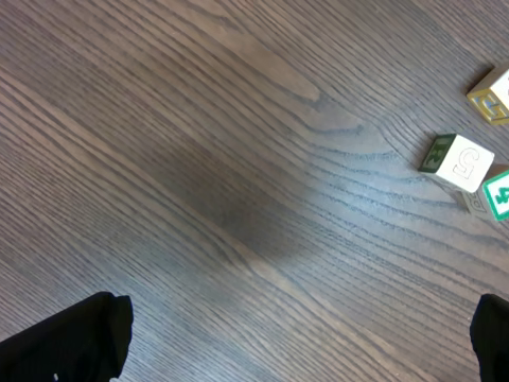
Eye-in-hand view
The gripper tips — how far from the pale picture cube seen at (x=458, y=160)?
Approximately 18.0 cm.
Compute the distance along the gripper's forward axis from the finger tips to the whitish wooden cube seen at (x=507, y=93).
Approximately 15.8 cm.
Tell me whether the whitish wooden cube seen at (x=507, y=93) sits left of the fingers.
No.
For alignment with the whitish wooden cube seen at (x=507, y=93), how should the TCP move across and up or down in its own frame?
14.3 cm right / 3.1 cm up.
